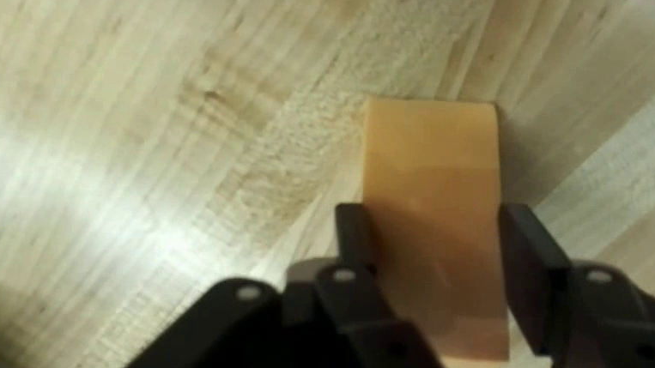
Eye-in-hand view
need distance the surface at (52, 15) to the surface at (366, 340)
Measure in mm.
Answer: Around 139 mm, point to point.
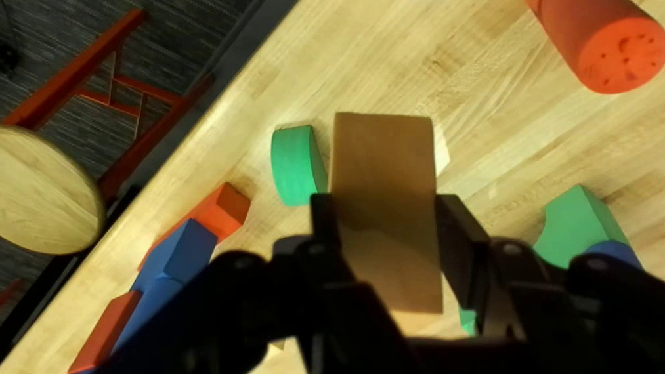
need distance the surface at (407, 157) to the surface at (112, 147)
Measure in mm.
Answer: Around 1722 mm, point to point.
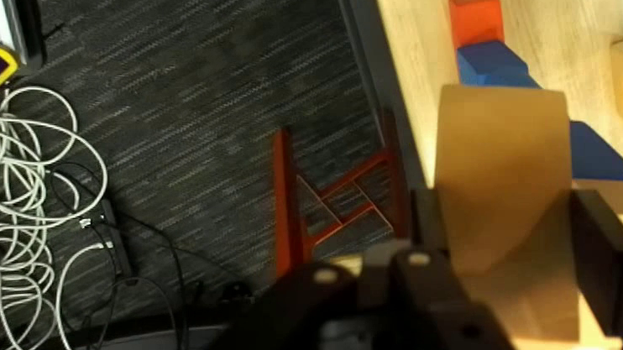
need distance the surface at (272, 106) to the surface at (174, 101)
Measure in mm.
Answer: Around 234 mm, point to point.
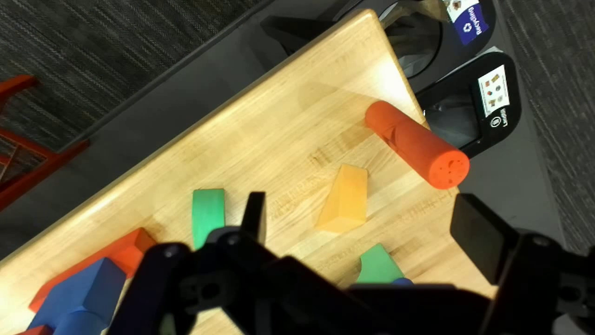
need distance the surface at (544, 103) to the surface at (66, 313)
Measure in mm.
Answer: Around 2171 mm, point to point.
